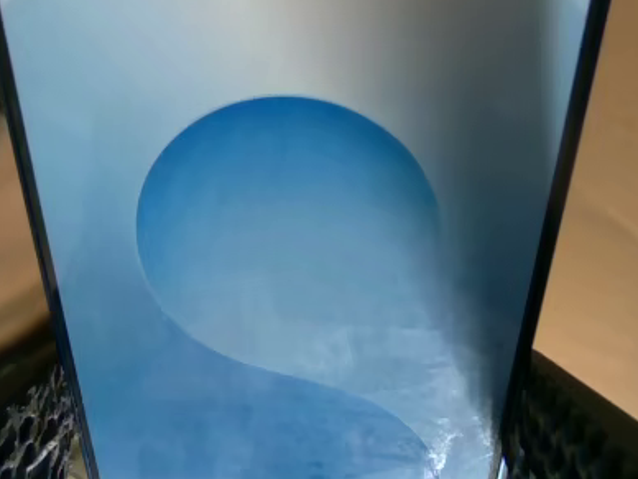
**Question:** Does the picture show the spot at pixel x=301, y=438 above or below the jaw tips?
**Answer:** below

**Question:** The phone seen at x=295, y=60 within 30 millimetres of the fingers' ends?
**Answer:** no

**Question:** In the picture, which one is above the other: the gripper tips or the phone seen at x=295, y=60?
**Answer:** the phone seen at x=295, y=60

